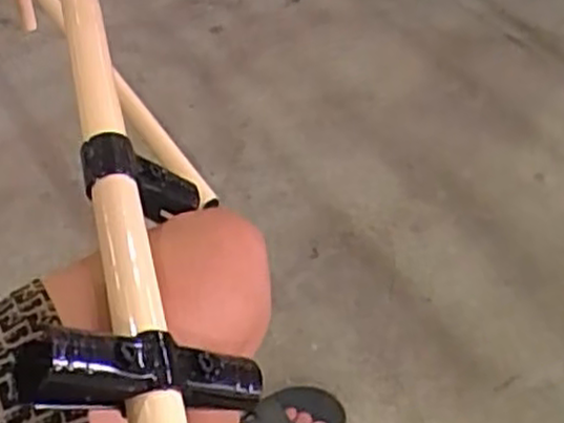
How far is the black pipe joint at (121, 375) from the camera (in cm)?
39.1
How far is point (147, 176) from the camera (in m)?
0.46
